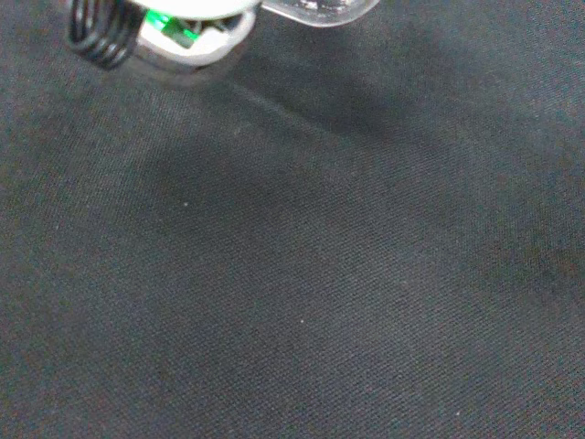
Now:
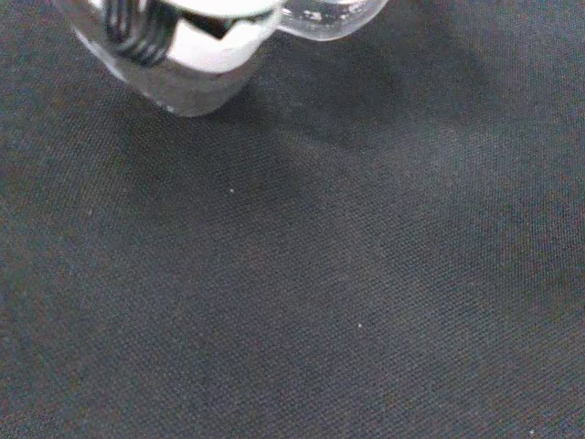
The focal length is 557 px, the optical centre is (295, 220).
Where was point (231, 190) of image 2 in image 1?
[185, 204]
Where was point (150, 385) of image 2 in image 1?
[111, 379]
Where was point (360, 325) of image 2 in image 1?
[302, 321]
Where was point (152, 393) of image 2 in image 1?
[112, 386]
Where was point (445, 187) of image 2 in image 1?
[382, 195]
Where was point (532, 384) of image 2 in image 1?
[458, 369]
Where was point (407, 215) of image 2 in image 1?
[346, 222]
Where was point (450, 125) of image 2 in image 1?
[387, 140]
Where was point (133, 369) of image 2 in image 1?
[96, 366]
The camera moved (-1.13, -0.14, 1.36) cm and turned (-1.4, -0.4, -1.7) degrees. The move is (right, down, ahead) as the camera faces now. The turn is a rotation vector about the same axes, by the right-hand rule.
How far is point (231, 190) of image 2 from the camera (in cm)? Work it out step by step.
In image 1: (185, 204)
Lens distortion: small
With the camera's turn undone = (185, 204) rotated by (1.4, 0.4, 1.7) degrees = (190, 187)
Disparity in x = 190 - 231 = -41 px
Pixels from centre = 190 - 295 = -105 px
Depth = (focal length × move right - pixels from centre × move ahead) / disparity = (557 × (-1.13) - (-105) × 1.36) / (-41) = (-629.41 - (-142.8)) / (-41) = -486.61 / (-41) = 11.9 cm
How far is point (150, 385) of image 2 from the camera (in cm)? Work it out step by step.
In image 1: (111, 379)
Lens distortion: small
With the camera's turn undone = (111, 379) rotated by (1.4, 0.4, 1.7) degrees = (112, 359)
Disparity in x = 112 - 150 = -38 px
Pixels from centre = 112 - 295 = -183 px
Depth = (focal length × move right - pixels from centre × move ahead) / disparity = (557 × (-1.13) - (-183) × 1.36) / (-38) = (-629.41 - (-248.88)) / (-38) = -380.53 / (-38) = 10.0 cm
